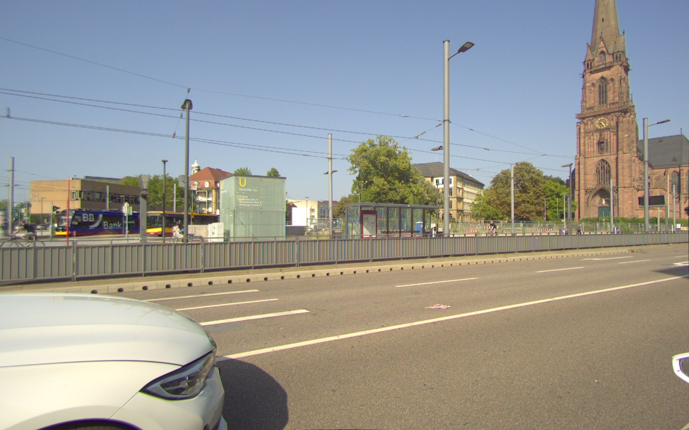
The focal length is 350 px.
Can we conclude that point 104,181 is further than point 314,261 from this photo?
Yes

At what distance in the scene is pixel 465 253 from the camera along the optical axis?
15282 mm

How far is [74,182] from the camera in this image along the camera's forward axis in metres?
50.5

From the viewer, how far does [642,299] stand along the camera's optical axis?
6.76 meters

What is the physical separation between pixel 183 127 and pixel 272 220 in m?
13.6

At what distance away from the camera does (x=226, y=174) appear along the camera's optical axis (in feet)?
69.2

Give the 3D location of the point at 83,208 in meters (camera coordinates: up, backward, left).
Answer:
(1.15, -44.44, 33.12)

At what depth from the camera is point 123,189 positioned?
57.8 meters

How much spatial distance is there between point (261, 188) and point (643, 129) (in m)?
27.1

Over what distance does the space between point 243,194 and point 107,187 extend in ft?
151

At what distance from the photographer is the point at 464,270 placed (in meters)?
11.4

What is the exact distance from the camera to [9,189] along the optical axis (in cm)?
3132

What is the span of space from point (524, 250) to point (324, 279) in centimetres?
1223

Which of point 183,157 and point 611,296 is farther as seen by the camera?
point 183,157

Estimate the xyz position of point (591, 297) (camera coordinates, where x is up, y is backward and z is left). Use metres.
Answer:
(-1.50, -6.85, -4.74)

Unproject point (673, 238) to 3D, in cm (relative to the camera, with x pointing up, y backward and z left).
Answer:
(-161, -2849, -2634)

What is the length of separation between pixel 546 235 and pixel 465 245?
6449 millimetres

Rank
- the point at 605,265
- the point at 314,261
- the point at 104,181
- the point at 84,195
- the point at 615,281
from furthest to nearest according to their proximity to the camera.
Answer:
the point at 104,181 → the point at 84,195 → the point at 605,265 → the point at 314,261 → the point at 615,281

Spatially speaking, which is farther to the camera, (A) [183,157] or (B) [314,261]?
(B) [314,261]

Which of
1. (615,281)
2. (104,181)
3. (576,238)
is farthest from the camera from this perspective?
(104,181)

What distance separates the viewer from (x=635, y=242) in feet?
78.6

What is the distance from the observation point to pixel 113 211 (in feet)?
160

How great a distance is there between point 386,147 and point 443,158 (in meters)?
64.8
